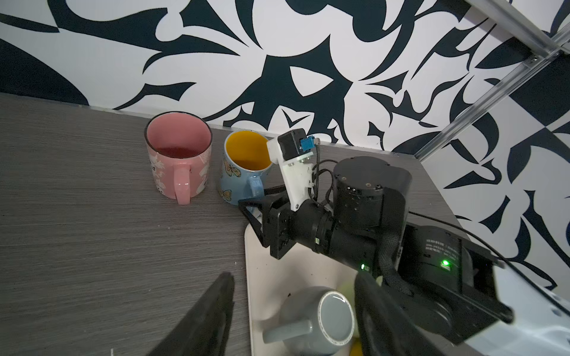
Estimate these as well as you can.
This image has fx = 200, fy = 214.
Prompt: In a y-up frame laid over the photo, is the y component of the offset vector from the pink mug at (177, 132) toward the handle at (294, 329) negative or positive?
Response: negative

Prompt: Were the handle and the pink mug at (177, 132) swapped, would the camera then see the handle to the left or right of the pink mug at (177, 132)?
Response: left

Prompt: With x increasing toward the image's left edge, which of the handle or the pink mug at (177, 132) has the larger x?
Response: the pink mug

